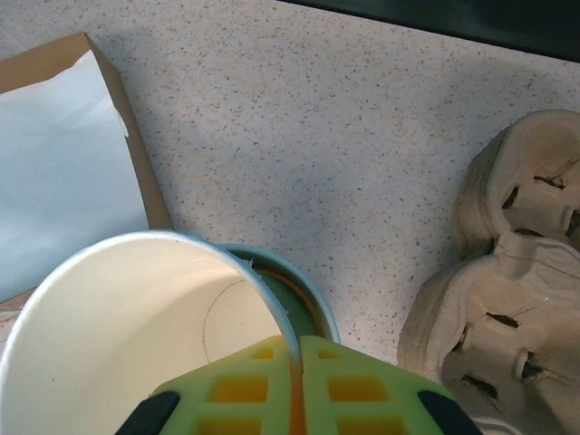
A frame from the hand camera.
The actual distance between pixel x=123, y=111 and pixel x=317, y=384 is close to 34.4 cm.
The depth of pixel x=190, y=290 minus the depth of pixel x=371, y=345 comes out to -15.4 cm.
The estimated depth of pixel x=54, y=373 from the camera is 10.7 cm.
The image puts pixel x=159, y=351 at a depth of 14.3 cm.
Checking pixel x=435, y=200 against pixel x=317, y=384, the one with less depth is pixel x=317, y=384.
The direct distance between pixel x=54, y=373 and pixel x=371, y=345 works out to 24.5 cm.
